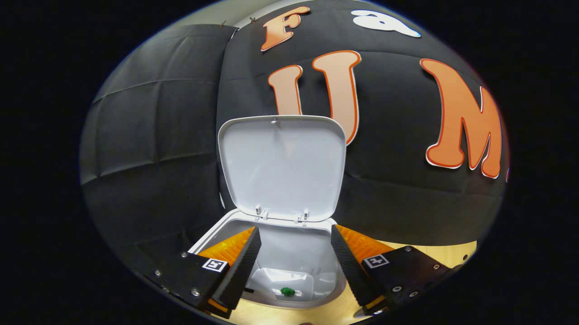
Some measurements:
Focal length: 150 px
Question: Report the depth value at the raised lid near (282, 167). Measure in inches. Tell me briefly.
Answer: Along the camera's viewing axis, the raised lid near (282, 167) is 9 in out.

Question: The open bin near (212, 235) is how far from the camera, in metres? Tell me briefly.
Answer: The open bin near (212, 235) is at a depth of 0.21 m.

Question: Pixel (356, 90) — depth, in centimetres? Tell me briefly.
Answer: The estimated depth of pixel (356, 90) from the camera is 29 cm.

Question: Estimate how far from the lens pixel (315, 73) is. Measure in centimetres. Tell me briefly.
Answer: In this image, the depth of pixel (315, 73) is roughly 33 cm.

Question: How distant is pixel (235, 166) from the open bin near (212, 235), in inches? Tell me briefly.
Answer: The distance of the open bin near (212, 235) from pixel (235, 166) is about 6 in.

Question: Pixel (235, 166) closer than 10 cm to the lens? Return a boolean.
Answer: false

